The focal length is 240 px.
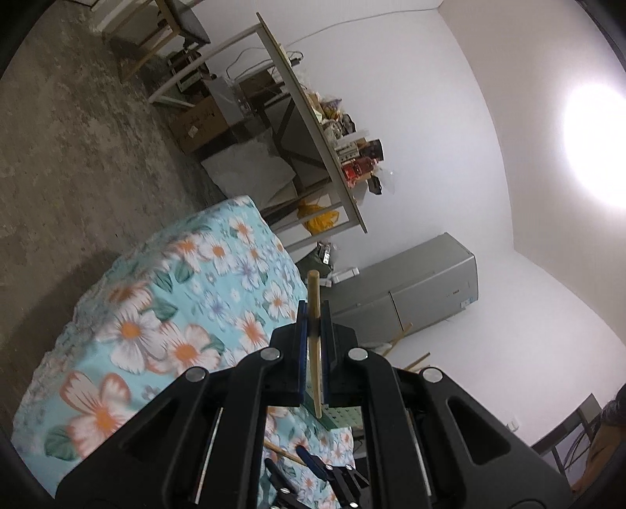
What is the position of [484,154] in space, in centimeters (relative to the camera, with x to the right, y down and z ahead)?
(196.7, -109.9, 210.7)

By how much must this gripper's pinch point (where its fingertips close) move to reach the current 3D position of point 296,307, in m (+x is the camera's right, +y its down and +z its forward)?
(-0.037, 0.084, 0.347)

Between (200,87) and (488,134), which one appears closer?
(200,87)

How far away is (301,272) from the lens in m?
2.28

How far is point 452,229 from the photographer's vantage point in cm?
242.8

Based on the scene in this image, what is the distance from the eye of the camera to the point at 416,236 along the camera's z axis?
246.0cm

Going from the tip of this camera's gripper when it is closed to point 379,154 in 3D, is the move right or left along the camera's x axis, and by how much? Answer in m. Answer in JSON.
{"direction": "right", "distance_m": 0.537}

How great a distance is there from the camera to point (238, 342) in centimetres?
25.5

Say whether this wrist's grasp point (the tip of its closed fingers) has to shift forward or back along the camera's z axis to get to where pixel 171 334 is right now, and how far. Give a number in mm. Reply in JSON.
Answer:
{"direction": "forward", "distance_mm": 47}

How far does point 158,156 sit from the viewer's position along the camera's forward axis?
90.4cm

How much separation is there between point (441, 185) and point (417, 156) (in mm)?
427

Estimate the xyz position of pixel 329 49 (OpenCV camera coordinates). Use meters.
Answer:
(0.148, -1.972, 1.762)

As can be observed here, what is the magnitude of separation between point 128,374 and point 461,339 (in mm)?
2545

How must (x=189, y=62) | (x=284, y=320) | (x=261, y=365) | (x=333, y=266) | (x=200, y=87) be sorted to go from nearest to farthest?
(x=261, y=365) → (x=284, y=320) → (x=189, y=62) → (x=200, y=87) → (x=333, y=266)

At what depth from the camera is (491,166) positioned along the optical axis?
2156mm

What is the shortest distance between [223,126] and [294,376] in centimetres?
130.5

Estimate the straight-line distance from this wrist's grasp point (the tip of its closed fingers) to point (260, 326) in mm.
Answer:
210

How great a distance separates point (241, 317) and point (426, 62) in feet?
9.29

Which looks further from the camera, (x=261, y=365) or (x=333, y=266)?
(x=333, y=266)

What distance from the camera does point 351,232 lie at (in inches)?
96.75

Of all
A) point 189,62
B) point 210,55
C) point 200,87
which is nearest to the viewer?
point 210,55

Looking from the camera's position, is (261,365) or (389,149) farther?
(389,149)

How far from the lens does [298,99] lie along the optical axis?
89.2 centimetres

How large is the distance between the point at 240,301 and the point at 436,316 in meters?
2.32

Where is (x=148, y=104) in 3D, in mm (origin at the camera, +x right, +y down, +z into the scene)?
(-880, -767, 871)

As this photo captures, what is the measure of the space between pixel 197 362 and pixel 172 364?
26mm

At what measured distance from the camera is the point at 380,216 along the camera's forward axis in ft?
7.85
